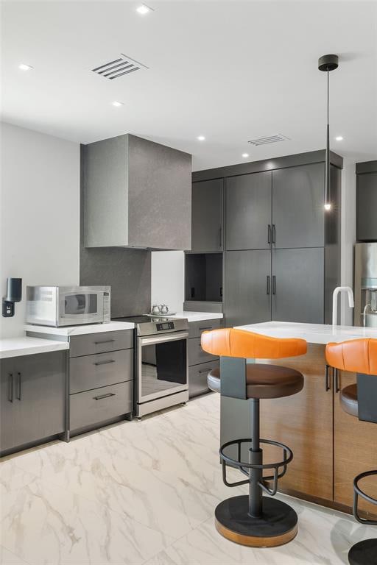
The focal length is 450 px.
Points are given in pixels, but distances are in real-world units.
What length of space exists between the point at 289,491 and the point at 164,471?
2.67 feet

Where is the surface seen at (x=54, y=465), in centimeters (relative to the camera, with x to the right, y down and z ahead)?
(-89, 121, 301)

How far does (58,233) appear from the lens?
409 cm

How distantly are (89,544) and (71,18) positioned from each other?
2509 mm

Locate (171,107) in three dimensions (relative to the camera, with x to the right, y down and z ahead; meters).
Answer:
(-0.12, -1.30, 3.39)

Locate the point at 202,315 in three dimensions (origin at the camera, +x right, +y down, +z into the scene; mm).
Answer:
(156, 357, 4957)

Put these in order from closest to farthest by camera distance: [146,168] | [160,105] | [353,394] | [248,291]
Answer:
[353,394]
[160,105]
[146,168]
[248,291]

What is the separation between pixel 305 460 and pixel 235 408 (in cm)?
54

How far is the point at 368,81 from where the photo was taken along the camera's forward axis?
2891mm

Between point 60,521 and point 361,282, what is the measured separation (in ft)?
12.6

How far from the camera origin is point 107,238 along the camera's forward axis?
4105 mm

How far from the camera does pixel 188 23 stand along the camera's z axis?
89.2 inches

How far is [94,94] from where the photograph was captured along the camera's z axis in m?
3.12

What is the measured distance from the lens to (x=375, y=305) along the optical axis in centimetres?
480

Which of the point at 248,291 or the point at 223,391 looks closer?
the point at 223,391

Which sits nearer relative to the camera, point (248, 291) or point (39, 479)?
point (39, 479)

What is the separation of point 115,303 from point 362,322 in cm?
260

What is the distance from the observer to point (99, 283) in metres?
4.44

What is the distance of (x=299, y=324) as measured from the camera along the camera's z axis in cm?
300

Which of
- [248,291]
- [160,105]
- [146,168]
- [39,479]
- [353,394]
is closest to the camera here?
[353,394]

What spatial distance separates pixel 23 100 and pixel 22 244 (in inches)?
45.4

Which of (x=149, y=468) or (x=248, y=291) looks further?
(x=248, y=291)

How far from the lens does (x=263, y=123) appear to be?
3.74 meters
